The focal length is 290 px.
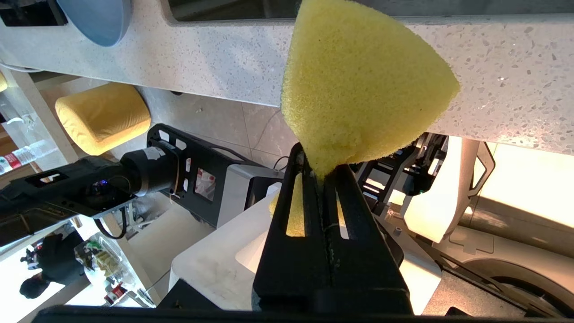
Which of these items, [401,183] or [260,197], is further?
[401,183]

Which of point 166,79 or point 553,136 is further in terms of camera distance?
point 166,79

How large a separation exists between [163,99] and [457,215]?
1861mm

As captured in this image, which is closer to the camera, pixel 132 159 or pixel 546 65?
pixel 546 65

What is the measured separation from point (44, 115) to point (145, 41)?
78.1cm

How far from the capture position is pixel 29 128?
3.460 feet

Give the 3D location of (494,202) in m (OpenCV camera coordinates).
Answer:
(0.806, 0.154, 1.121)

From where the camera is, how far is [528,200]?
105.2cm

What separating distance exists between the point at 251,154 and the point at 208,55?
4.444 ft

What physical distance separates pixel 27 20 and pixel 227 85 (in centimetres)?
55.6

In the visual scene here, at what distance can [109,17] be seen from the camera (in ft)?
1.490

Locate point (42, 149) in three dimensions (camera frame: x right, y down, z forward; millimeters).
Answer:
(-942, -52, 1095)

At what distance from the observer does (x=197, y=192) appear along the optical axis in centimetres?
57.0

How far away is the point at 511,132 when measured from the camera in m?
0.246

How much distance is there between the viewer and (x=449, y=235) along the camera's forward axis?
107.7 centimetres

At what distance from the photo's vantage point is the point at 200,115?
6.081 ft

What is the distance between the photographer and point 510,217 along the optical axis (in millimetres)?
1111

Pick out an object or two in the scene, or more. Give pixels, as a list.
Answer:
- sponge (359,89)
